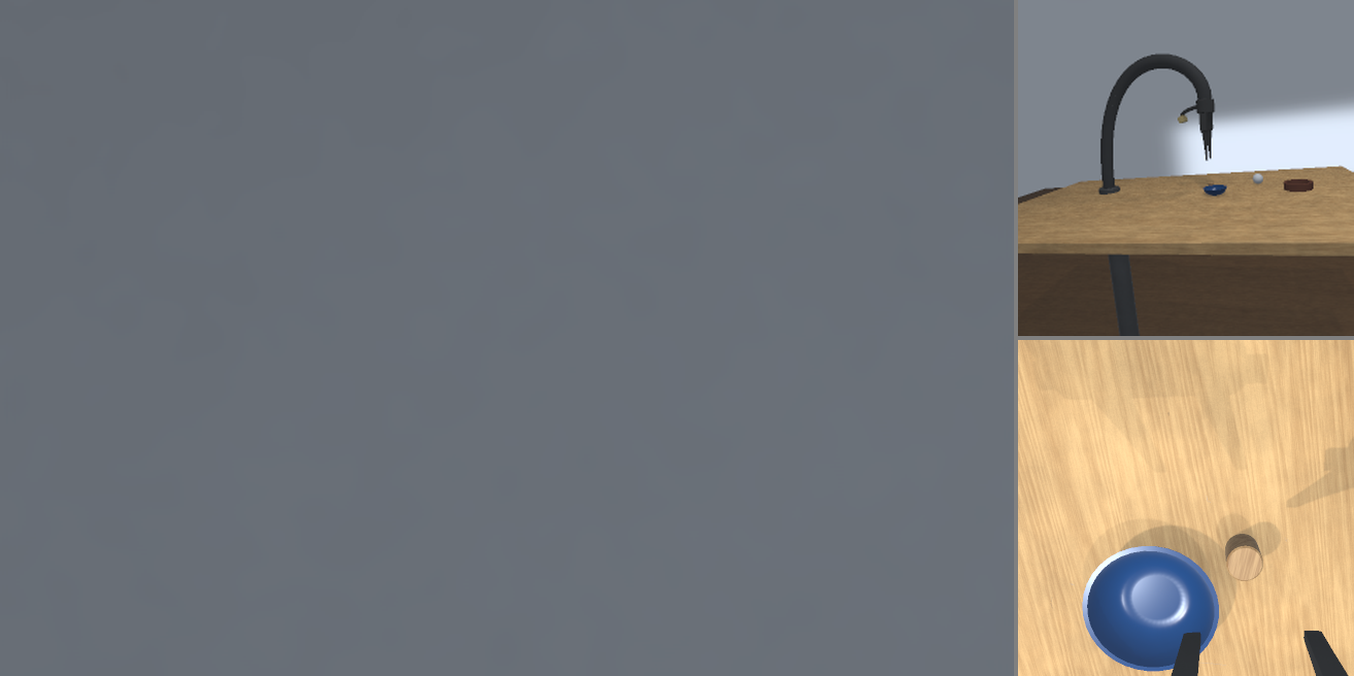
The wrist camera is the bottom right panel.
What is the current distance between the fingertips and the bowl located at (1149, 606)?
(a) 7.0 cm (b) 3.7 cm (c) 1.9 cm (d) 13.3 cm
Answer: (d)
what's the forward distance to the cylinder located at (1243, 557) from the fingertips along the gripper's axis
(a) 5.7 cm (b) 8.6 cm (c) 13.0 cm
Answer: (b)
